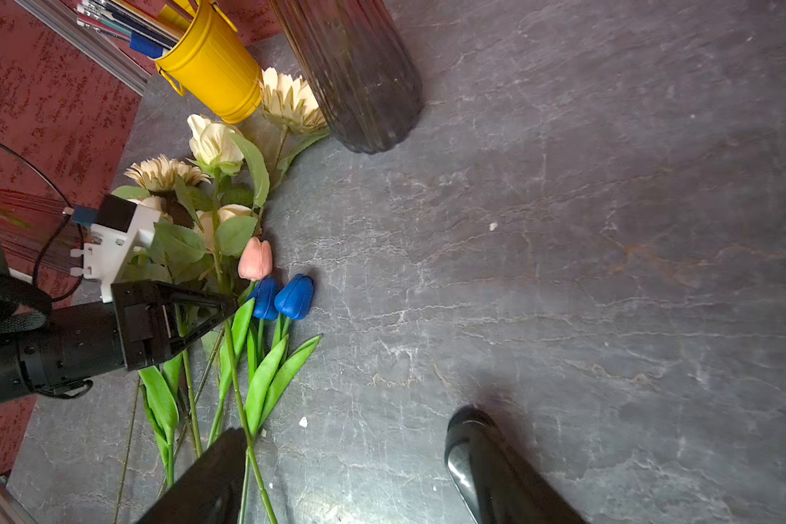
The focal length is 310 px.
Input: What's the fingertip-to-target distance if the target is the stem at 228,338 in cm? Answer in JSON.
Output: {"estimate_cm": 25.8}
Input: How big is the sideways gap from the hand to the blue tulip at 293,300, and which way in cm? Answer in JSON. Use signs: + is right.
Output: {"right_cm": -6.1}
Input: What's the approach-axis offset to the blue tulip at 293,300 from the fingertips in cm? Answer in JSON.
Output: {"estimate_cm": 19.6}
